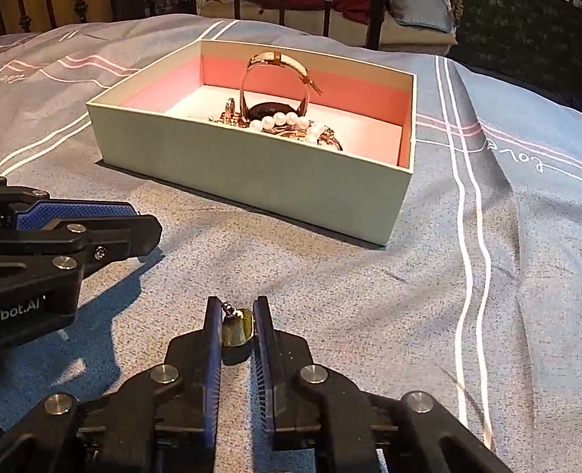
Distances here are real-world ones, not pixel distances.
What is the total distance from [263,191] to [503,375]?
0.509 feet

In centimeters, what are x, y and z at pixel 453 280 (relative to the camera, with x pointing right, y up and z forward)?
(8.3, -2.3, 16.3)

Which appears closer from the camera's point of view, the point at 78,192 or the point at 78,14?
the point at 78,192

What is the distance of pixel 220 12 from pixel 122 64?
1055mm

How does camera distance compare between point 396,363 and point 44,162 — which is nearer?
point 396,363

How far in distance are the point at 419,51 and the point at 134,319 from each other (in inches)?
56.83

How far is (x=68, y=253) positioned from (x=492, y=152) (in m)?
0.287

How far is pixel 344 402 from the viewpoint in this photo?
7.2 cm

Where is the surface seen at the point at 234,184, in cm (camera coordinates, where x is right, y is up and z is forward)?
(-3.1, 2.9, 18.9)

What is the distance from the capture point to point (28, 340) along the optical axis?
0.066m

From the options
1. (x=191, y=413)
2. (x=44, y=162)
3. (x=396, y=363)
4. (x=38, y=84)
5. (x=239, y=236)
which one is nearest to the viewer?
(x=191, y=413)

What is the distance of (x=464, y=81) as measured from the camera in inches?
14.14

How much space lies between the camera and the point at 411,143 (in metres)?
0.169

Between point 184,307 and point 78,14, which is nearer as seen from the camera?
point 184,307

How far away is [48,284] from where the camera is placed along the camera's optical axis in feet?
0.227

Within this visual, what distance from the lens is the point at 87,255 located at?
0.343 ft

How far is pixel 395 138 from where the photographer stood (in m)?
0.266

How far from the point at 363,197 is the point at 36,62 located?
499mm

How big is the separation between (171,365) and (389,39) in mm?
1396

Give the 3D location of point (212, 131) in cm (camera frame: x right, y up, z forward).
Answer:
(-3.9, 5.4, 16.9)

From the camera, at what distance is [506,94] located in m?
0.359

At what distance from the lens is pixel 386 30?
1.141 m

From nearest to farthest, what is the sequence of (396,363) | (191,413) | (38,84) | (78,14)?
1. (191,413)
2. (396,363)
3. (38,84)
4. (78,14)
